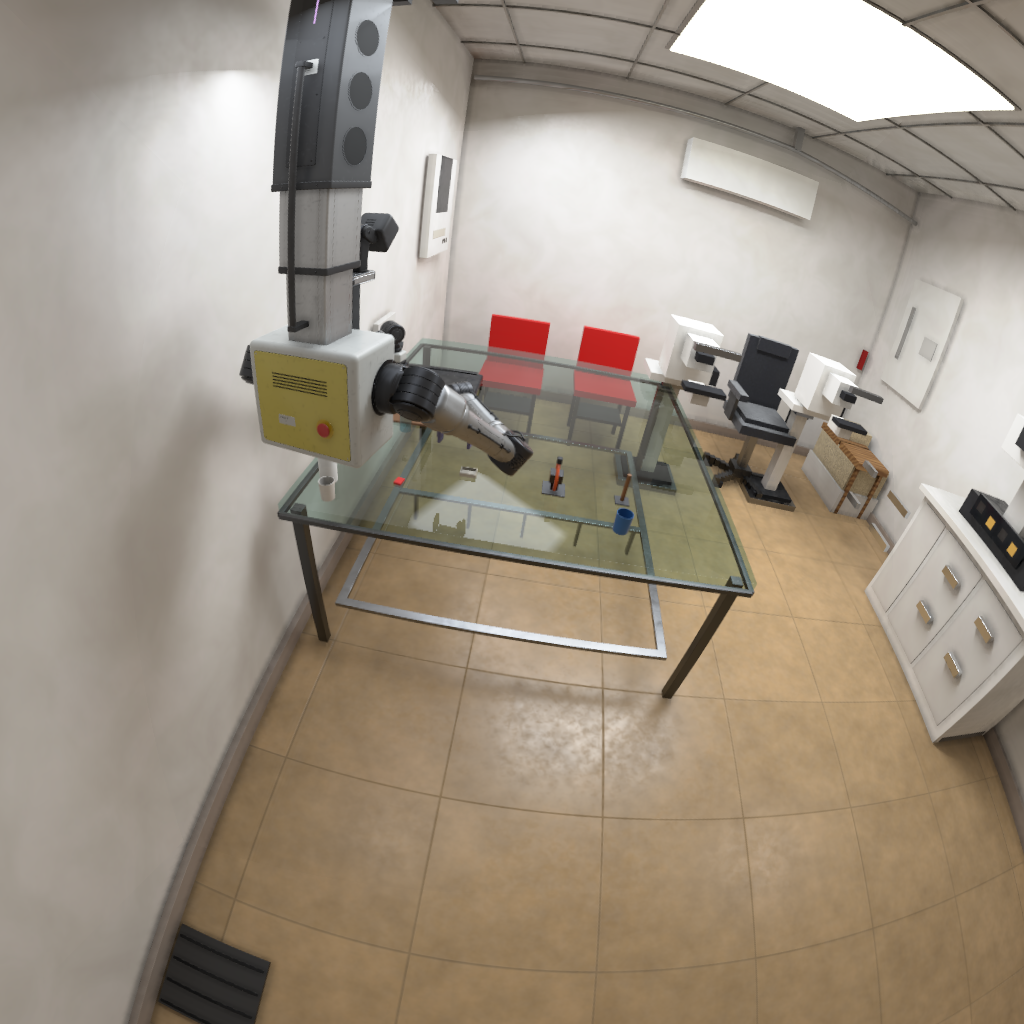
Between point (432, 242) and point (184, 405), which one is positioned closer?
point (184, 405)

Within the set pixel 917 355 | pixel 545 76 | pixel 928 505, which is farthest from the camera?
pixel 917 355

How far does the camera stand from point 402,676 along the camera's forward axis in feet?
6.331

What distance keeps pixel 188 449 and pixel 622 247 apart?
3559mm

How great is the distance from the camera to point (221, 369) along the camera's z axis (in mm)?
1181

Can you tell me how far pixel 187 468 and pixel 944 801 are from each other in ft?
11.481

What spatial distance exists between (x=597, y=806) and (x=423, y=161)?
11.241ft

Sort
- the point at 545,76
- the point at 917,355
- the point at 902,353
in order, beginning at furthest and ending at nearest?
1. the point at 902,353
2. the point at 917,355
3. the point at 545,76

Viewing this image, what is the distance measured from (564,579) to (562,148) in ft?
10.587

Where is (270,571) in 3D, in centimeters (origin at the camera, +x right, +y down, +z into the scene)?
(-93.5, 23.0, 171.6)

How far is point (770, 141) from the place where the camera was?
2.637 metres

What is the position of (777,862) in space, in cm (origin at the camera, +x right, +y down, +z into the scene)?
(103.8, 137.0, 135.3)

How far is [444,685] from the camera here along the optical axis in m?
1.926

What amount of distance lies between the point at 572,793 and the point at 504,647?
0.737 m

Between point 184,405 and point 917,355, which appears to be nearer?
point 184,405

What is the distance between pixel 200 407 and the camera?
1123 millimetres

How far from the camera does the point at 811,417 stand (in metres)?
3.034

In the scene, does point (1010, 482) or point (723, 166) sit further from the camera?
point (723, 166)

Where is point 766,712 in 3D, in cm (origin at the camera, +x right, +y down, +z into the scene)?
(120.2, 94.7, 194.7)

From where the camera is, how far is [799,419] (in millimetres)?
3090

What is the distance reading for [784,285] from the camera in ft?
11.245

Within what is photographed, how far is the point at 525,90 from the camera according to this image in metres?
2.764

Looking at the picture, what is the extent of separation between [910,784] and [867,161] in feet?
14.865
